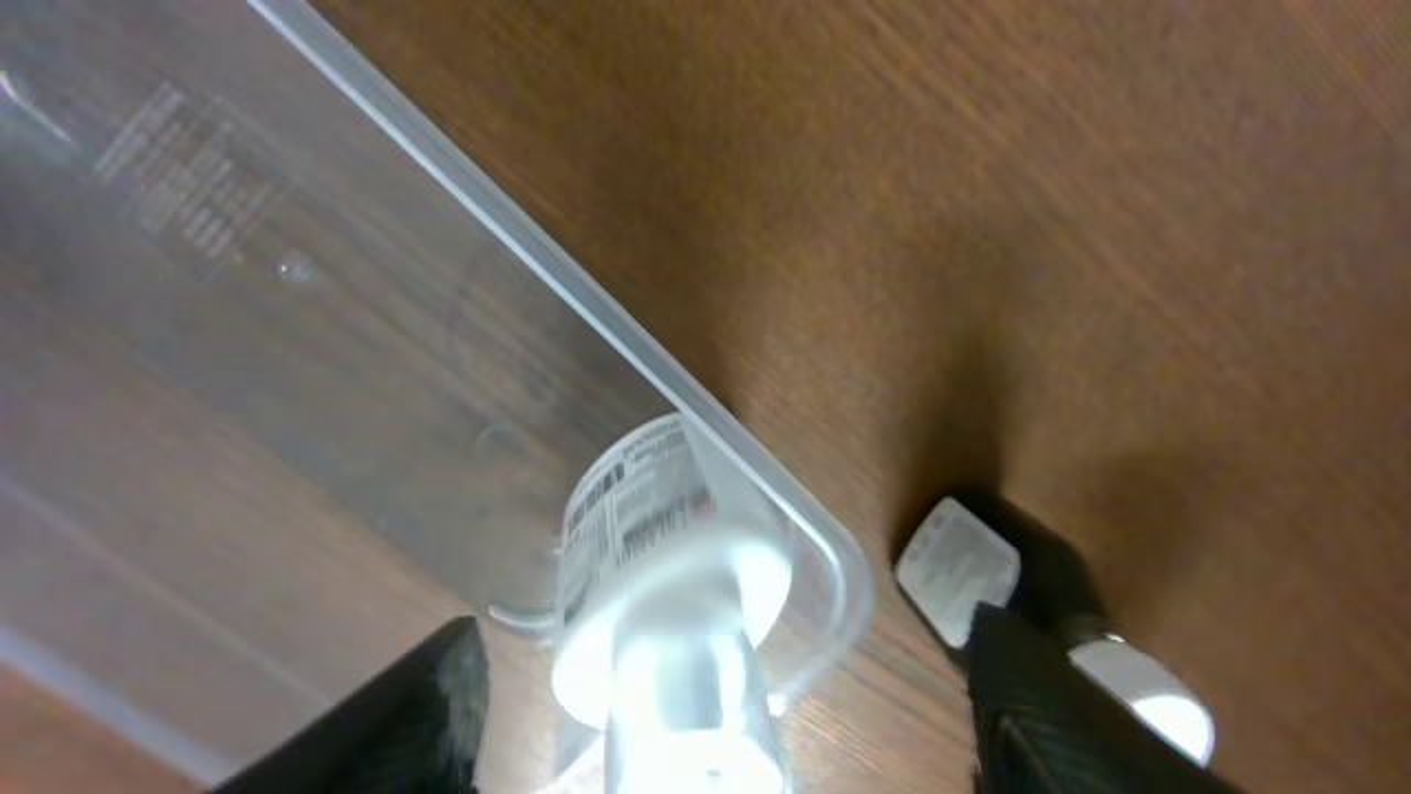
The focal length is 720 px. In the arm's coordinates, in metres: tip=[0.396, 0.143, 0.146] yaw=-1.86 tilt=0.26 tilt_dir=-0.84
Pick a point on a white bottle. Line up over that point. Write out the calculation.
White bottle: at (673, 570)
Spot straight below the gripper: (640, 405)
Error right in the image ≈ 0.002 m
Error up in the image ≈ -0.010 m
Image right, in the arm's axes = (cos(yaw), sin(yaw)) = (cos(-1.86), sin(-1.86)) = (-0.285, -0.958)
Image up, in the arm's axes = (-sin(yaw), cos(yaw)) = (0.958, -0.285)
Move = error right · image right + error up · image up = 0.002 · (-0.285, -0.958) + (-0.010) · (0.958, -0.285) = (-0.010, 0.001) m
Goal = tip + move = (0.396, 0.143) + (-0.010, 0.001) = (0.386, 0.144) m
Distance to move = √((-0.010)² + 0.001²) = 0.010 m
Lined up before the move (within 0.02 m)? 0.010 < 0.02, so yes
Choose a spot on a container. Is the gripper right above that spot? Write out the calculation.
Container: at (325, 373)
Spot straight below the gripper: (640, 405)
Error right in the image ≈ -0.101 m
Error up in the image ≈ 0.013 m
Image right, in the arm's axes = (cos(yaw), sin(yaw)) = (cos(-1.86), sin(-1.86)) = (-0.285, -0.958)
Image up, in the arm's axes = (-sin(yaw), cos(yaw)) = (0.958, -0.285)
Move = error right · image right + error up · image up = -0.101 · (-0.285, -0.958) + 0.013 · (0.958, -0.285) = (0.041, 0.093) m
Goal = tip + move = (0.396, 0.143) + (0.041, 0.093) = (0.437, 0.236) m
Distance to move = √(0.041² + 0.093²) = 0.102 m
Lined up (within 0.02 m)? 0.102 ≥ 0.02, so no
